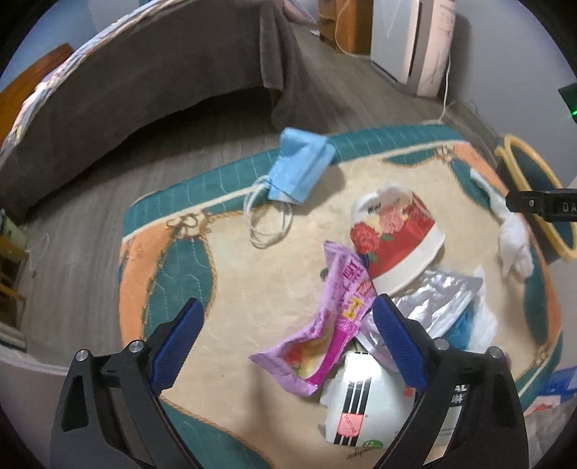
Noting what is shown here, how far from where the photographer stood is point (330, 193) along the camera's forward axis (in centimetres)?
21.5

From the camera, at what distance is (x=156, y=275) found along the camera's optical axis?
18.6cm

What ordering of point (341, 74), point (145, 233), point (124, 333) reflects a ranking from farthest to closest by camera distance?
point (341, 74), point (145, 233), point (124, 333)

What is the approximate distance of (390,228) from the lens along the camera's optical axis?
165 mm

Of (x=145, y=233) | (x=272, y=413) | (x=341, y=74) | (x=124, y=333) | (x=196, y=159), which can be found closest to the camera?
(x=272, y=413)

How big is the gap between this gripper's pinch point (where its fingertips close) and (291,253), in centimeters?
6.6

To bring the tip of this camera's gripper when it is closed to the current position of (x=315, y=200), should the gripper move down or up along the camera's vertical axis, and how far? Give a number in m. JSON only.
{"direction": "up", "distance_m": 0.072}

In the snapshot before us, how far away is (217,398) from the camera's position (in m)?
0.137

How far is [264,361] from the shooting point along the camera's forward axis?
11.2 centimetres

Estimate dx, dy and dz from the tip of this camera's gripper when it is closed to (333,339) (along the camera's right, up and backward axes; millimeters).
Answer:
(32, -37, -14)

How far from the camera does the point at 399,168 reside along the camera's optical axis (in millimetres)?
222

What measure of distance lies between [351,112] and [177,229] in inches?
28.16

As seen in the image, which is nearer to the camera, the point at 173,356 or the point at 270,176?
the point at 173,356

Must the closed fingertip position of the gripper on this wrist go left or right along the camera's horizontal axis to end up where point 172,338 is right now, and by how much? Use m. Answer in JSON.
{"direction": "left", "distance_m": 0.046}

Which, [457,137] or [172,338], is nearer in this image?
[172,338]

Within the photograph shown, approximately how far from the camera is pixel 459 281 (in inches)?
5.12

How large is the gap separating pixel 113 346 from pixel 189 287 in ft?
1.436

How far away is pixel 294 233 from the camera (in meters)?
0.200

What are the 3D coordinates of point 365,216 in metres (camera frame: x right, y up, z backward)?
(0.060, 0.017, -0.166)

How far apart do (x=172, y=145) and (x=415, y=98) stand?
1.033 metres

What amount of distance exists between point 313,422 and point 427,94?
120.2cm

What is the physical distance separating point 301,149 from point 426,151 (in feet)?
0.555

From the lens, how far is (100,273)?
1.493 feet

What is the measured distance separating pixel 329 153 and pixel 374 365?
18.2 centimetres

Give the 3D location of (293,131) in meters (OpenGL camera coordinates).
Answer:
(0.005, 0.104, -0.198)

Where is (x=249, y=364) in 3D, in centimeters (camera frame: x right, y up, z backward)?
(-3.1, -9.8, -15.1)

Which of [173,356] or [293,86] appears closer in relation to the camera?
[173,356]
